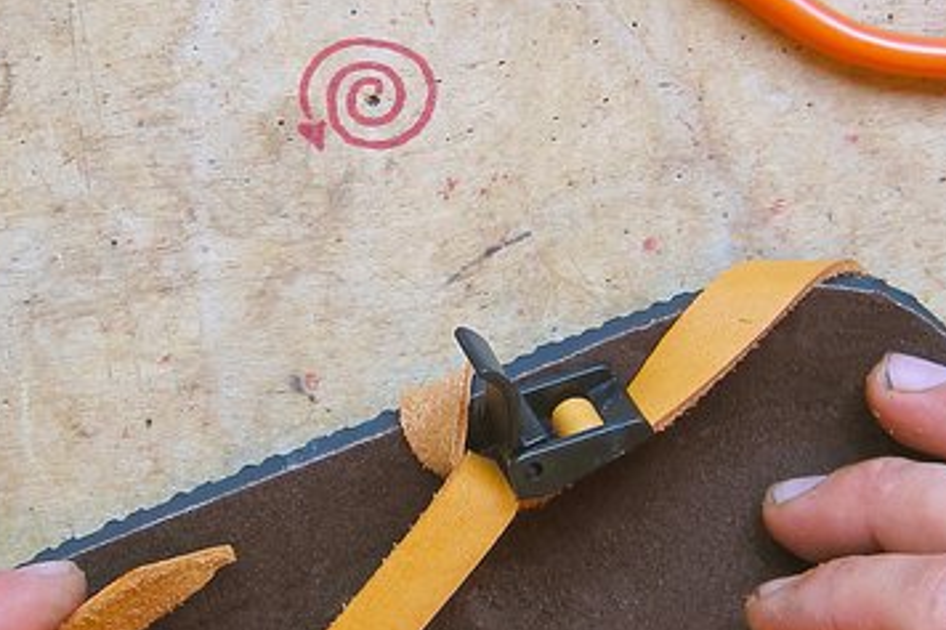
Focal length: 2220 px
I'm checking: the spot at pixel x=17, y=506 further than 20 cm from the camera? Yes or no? yes
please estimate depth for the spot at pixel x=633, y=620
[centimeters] The depth is 42.8 cm.
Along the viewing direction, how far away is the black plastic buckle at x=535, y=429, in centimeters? Estimated at 40.1 cm.
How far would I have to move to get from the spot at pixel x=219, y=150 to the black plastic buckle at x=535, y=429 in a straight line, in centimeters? I get 9.6 cm.
